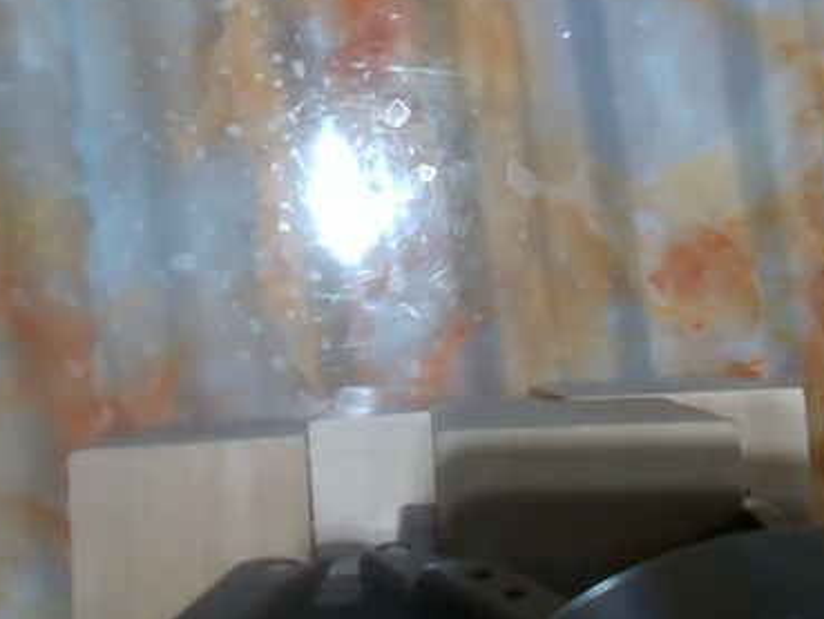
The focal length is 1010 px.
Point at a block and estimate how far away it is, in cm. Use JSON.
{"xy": [193, 492], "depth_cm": 24.8}
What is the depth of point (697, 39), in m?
0.312
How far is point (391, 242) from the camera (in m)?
0.309
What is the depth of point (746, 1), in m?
0.313
